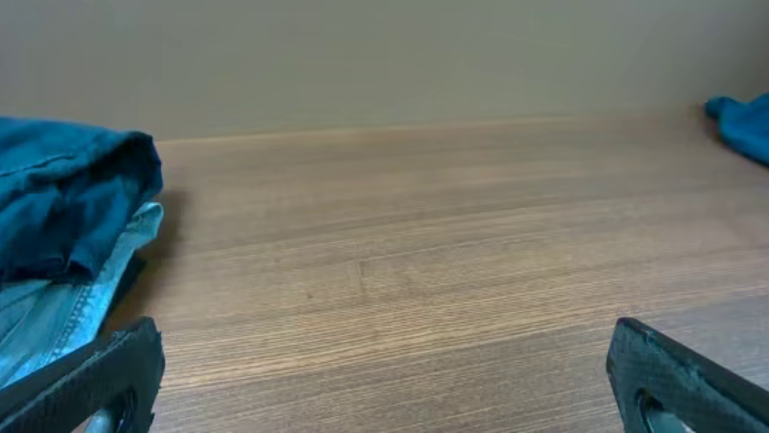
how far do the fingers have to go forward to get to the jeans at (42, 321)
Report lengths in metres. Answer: Roughly 0.139 metres ahead of the tips.
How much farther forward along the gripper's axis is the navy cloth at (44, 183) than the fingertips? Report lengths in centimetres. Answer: Close to 19.7 centimetres.
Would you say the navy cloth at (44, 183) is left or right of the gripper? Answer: Pretty sure it's left.
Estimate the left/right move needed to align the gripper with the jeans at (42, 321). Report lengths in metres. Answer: 0.211 metres to the left, approximately.
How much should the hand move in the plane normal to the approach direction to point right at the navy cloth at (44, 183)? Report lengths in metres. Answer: It's 0.227 metres to the left and 0.063 metres down.
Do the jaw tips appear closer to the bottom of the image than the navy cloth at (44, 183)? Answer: Yes.
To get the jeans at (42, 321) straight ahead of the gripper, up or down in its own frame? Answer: To aim directly at the jeans at (42, 321), the end effector must shift, in its own frame, down.
